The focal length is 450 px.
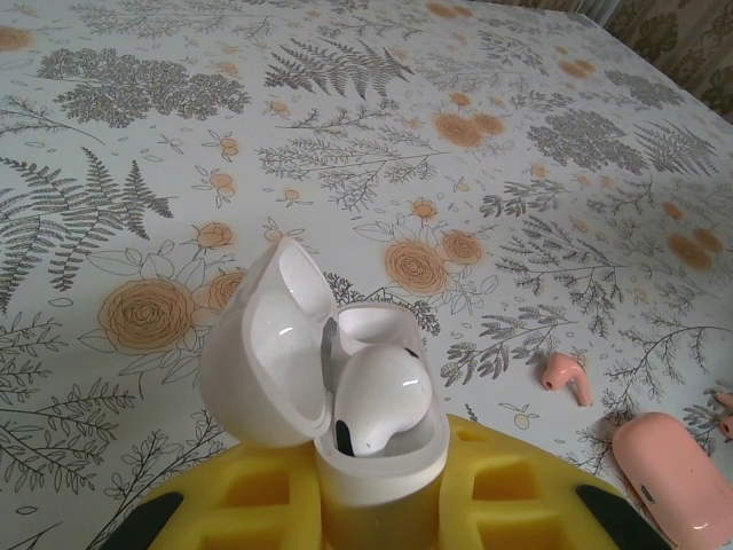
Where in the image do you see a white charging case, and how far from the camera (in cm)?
(380, 460), 6.5 cm

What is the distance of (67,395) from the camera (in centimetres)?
17.5

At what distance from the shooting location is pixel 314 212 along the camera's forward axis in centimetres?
27.6

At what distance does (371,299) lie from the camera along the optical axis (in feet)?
0.810

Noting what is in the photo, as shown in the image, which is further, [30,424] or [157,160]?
[157,160]

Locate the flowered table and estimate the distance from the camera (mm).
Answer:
(345, 138), 333 mm

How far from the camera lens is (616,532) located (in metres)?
0.054

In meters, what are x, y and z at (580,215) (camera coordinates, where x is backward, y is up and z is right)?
(-0.358, 0.048, 0.169)

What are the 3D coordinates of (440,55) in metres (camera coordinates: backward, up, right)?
(-0.473, 0.234, 0.074)

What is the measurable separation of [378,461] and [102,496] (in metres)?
0.144

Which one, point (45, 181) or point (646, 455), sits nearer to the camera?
point (646, 455)

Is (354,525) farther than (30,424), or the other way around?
(30,424)

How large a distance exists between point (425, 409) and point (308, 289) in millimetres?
32

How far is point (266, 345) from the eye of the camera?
0.066m

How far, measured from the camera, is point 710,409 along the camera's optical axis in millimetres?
268

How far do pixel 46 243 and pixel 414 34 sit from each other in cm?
42.3

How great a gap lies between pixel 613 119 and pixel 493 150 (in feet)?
0.715

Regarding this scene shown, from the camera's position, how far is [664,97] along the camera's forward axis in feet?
1.958

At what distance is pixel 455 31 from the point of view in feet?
1.735
